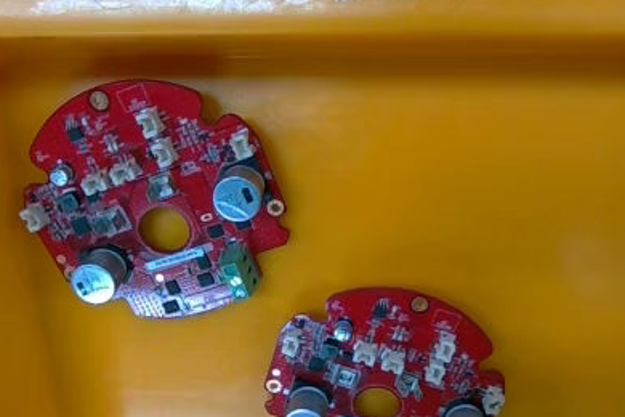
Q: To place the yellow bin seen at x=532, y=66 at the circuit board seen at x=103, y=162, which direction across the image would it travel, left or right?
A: left
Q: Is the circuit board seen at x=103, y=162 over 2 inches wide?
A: yes
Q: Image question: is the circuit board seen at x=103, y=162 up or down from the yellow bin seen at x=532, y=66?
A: down
